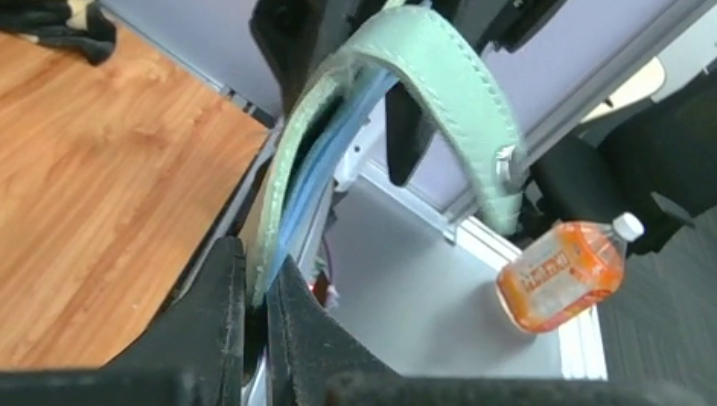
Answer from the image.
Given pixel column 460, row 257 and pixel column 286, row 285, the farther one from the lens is pixel column 460, row 257.
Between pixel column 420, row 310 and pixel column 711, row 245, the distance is 158.6 in.
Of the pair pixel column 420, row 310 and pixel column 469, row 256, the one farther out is pixel column 469, row 256.
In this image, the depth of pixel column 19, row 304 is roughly 20.3 in.
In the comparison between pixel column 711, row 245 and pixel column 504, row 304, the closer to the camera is pixel column 504, row 304.
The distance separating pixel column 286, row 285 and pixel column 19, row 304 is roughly 19.3 in.
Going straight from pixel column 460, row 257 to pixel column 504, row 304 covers 3.4 in.
